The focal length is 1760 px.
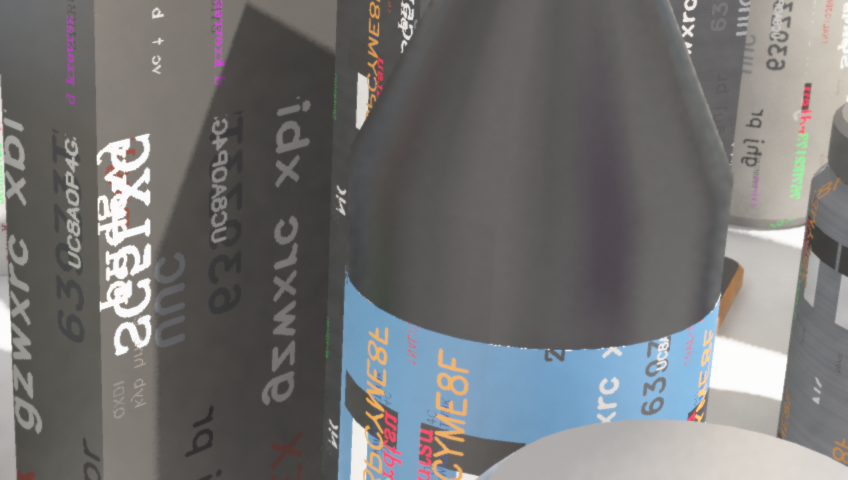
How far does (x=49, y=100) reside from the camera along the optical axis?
1.310 feet

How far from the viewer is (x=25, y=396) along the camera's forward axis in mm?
437

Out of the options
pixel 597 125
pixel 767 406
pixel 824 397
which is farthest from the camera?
pixel 767 406

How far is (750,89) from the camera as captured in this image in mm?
664

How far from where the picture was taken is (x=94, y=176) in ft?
1.29

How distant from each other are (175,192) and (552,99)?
162 millimetres

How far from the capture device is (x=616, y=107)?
0.895 ft

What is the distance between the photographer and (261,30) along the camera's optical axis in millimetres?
418

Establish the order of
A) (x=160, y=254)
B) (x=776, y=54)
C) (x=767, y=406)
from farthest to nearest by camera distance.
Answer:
(x=776, y=54)
(x=767, y=406)
(x=160, y=254)

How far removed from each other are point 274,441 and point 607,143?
21.4cm

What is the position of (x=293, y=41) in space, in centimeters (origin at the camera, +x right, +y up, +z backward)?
(-3.2, 4.8, -42.7)

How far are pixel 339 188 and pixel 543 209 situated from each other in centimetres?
15.0

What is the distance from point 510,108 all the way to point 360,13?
0.417 feet

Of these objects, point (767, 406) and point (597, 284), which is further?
point (767, 406)

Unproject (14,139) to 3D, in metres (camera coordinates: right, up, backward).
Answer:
(-0.096, 0.024, -0.413)

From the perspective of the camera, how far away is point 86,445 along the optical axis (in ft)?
1.39

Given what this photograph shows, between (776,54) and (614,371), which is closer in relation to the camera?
(614,371)

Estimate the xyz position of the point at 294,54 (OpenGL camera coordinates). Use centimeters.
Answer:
(-3.2, 4.5, -42.8)

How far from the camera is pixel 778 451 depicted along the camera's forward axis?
254mm

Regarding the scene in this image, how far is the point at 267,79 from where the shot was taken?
1.391 ft

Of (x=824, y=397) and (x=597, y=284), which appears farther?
(x=824, y=397)

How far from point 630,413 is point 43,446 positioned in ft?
0.65

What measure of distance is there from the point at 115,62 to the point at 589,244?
0.15m
